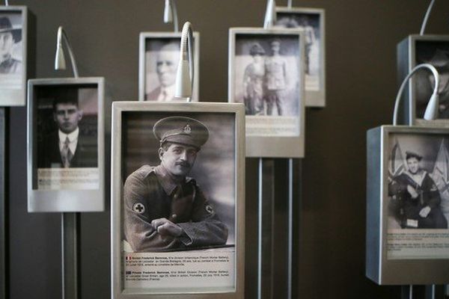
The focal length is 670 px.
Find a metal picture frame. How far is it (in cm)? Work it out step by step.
Location: (64, 195)
Opposite edges: (64, 211), (66, 78)
Size in pixels = sqrt((66 - 64)^2 + (211 - 78)^2) = 133 px
Real size ≈ 24.5 cm
Depth = focal length * real size / size in pixels = 670 * 24.5 / 133 = 123.4 cm
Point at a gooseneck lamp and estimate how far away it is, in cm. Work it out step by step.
Location: (185, 65)
Opposite edges: (183, 97), (188, 22)
Size in pixels = sqrt((188 - 183)^2 + (97 - 22)^2) = 75 px
Real size ≈ 10.5 cm
Depth = focal length * real size / size in pixels = 670 * 10.5 / 75 = 93.8 cm
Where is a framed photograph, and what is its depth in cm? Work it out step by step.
Location: (65, 144)
Opposite edges: (65, 210), (66, 78)
Size in pixels = sqrt((66 - 65)^2 + (210 - 78)^2) = 132 px
Real size ≈ 24.5 cm
Depth = focal length * real size / size in pixels = 670 * 24.5 / 132 = 124.4 cm
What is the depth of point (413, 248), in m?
1.136
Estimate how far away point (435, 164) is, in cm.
113.5
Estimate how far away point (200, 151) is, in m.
0.932
